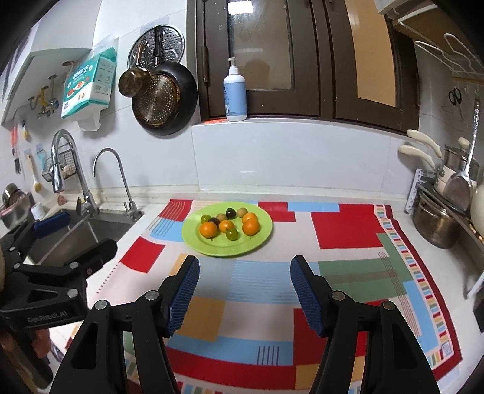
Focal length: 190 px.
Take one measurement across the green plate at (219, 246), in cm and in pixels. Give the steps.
Actual size ≈ 21.7 cm
Edges: (181, 229), (271, 229)
Size in pixels = 271 − 181 = 90 px
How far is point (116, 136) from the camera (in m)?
0.517
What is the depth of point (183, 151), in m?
0.521
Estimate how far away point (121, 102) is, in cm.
45.0
